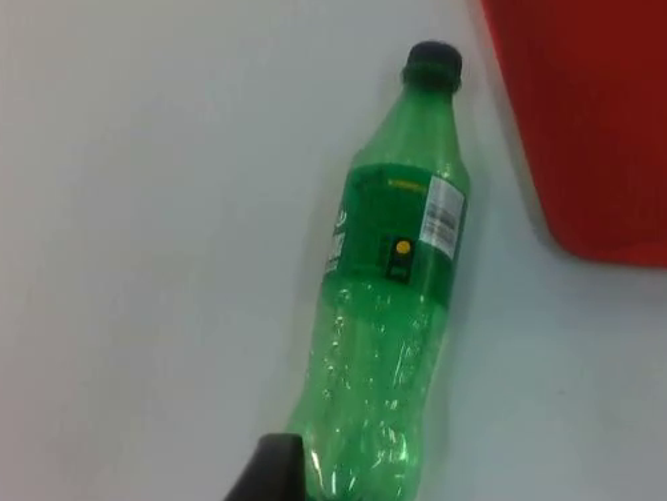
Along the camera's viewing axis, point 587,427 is 38.4 cm out.
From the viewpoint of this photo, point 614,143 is 44.2 cm away.
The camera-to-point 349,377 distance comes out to 35.0 cm.
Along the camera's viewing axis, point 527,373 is 39.4 cm out.
